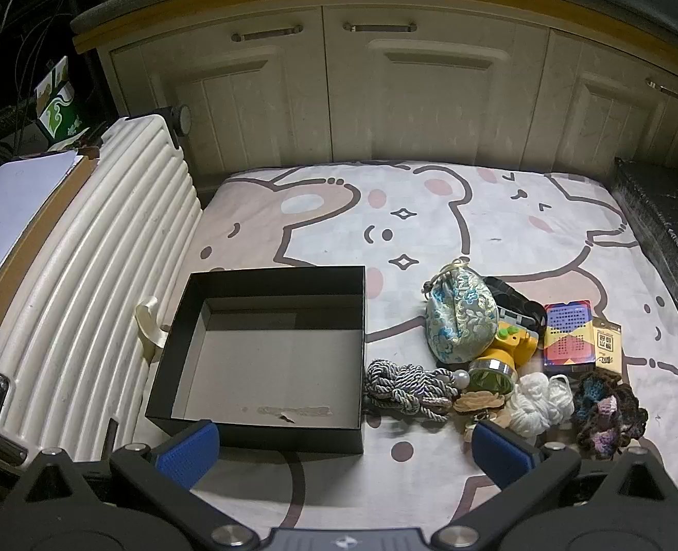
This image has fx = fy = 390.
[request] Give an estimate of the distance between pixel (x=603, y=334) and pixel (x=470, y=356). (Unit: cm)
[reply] 18.7 cm.
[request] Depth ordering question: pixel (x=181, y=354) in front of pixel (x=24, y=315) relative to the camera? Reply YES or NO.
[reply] NO.
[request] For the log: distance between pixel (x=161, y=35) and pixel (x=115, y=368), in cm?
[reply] 47.6 cm.
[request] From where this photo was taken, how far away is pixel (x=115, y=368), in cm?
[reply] 38.6 cm.
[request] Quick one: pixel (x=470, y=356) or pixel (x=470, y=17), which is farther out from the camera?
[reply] Pixel (x=470, y=17).
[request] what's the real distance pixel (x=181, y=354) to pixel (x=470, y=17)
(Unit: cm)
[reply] 64.1 cm.
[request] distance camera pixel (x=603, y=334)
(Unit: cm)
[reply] 37.2 cm.
